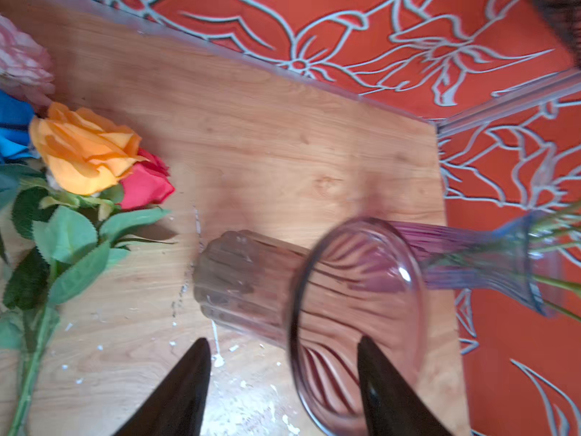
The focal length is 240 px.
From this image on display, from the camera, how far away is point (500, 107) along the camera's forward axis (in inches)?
21.48

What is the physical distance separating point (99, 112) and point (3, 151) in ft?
0.305

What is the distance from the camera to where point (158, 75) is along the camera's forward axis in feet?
0.909

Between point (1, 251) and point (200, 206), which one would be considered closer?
point (1, 251)

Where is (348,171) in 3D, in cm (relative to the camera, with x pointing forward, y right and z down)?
(43.1, 10.2, -7.7)

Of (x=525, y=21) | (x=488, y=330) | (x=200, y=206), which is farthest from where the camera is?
(x=488, y=330)

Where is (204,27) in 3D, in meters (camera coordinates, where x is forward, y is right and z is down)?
(0.308, -0.113, -0.233)

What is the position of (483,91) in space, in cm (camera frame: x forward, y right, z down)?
(51.3, 40.1, -24.6)

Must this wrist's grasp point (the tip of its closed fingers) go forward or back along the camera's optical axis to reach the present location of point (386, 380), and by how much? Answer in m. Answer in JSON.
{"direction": "back", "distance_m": 0.022}

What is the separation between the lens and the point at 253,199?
0.329 metres

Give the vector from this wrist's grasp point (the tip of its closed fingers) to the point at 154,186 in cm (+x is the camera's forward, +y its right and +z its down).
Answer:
(12.5, -12.2, -7.5)

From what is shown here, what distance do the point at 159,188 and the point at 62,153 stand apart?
77 mm

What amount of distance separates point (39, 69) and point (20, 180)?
8.4 centimetres

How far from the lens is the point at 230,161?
0.316m

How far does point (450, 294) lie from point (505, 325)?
0.136 m

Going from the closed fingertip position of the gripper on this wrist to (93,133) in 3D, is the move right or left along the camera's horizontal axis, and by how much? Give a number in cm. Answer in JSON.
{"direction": "left", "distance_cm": 13.1}

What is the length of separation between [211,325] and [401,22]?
0.440 meters

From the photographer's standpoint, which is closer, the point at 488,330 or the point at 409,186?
the point at 409,186

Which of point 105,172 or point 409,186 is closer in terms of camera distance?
point 105,172

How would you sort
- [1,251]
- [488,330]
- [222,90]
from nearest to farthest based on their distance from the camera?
[1,251] → [222,90] → [488,330]

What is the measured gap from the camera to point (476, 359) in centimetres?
61.9

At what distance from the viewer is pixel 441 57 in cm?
40.3

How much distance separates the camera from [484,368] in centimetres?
60.5

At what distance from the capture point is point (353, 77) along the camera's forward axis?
1.426 feet

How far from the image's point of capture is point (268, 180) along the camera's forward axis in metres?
0.344

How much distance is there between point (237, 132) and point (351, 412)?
0.300 metres

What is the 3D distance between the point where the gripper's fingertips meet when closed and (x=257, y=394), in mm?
269
